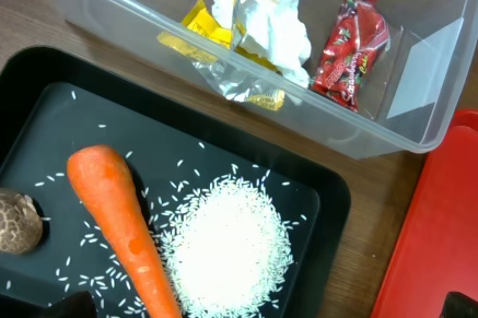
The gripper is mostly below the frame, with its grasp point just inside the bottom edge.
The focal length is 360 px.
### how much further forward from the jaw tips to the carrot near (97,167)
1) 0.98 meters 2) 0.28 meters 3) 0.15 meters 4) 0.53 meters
3

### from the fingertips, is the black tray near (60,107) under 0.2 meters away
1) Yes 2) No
2

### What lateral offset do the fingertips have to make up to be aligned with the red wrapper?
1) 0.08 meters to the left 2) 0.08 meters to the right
2

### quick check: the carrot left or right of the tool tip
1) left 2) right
1

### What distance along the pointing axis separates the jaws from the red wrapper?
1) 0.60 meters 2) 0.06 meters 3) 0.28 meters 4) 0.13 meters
3

